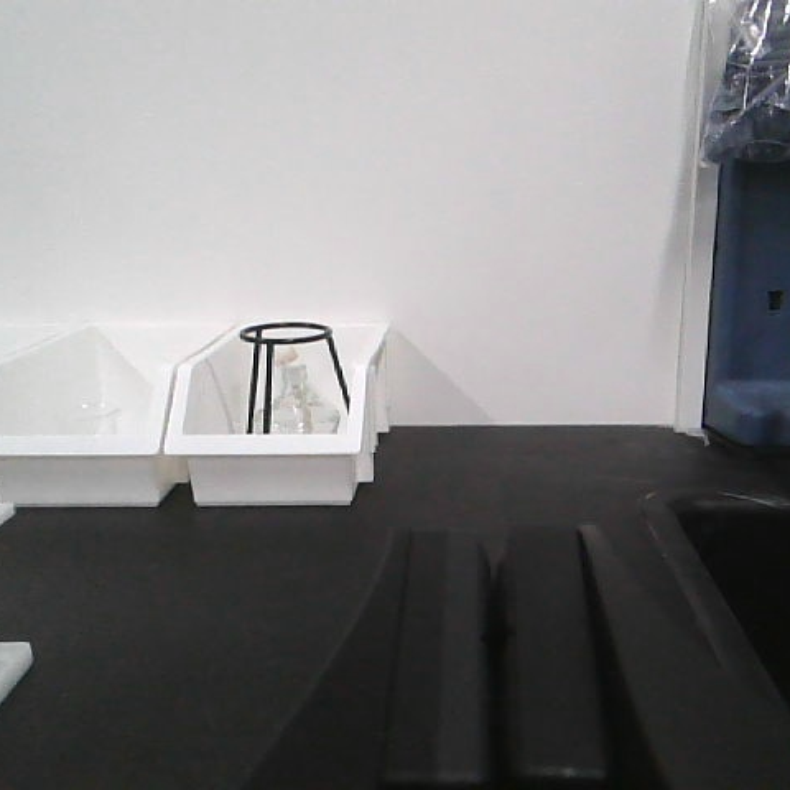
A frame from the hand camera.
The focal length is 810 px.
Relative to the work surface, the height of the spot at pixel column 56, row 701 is 0.0 cm.
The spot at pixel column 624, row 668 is 22.9 cm above the work surface.
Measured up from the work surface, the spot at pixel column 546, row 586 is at 22.8 cm.
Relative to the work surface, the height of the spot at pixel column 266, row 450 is 5.7 cm.
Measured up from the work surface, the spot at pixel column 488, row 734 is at 22.9 cm.
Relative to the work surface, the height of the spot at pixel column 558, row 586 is 22.8 cm.
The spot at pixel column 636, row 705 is 23.0 cm above the work surface.
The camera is 27.8 cm above the work surface.
